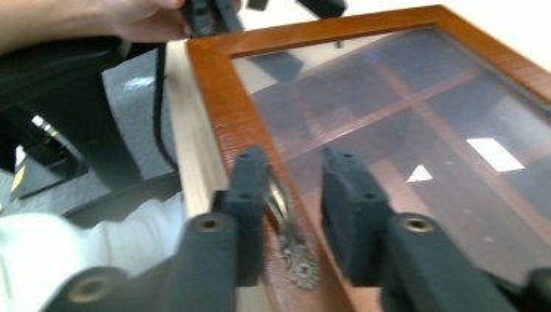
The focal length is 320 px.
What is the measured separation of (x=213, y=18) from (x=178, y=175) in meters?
0.283

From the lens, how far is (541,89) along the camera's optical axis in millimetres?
196

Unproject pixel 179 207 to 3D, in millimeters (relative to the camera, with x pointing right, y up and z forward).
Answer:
(-111, -59, 365)

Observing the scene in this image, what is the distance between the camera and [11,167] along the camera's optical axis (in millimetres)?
1256

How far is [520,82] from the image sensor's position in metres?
0.203

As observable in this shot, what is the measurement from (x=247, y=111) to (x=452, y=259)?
0.128 metres

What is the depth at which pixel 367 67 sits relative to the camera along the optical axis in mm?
213

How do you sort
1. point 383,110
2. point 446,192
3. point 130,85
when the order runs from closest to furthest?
1. point 446,192
2. point 383,110
3. point 130,85

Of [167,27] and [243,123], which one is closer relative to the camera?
[243,123]

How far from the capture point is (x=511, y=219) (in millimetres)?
147

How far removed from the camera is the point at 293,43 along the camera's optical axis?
21.7 centimetres

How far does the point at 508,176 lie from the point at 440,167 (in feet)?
0.110

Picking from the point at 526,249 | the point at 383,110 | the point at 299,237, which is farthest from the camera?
the point at 383,110

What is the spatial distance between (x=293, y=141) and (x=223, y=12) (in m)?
0.114

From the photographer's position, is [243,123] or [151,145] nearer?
[243,123]

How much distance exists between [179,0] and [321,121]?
0.141 m

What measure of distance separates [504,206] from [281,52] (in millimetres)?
153

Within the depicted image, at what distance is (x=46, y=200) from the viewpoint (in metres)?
1.302

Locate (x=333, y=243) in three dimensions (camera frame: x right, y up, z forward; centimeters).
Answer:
(1.6, -2.5, 9.1)

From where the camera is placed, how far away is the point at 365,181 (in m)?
0.084

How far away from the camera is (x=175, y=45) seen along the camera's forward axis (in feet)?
1.391

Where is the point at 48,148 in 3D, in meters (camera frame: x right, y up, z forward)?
(-0.957, 0.031, 1.306)
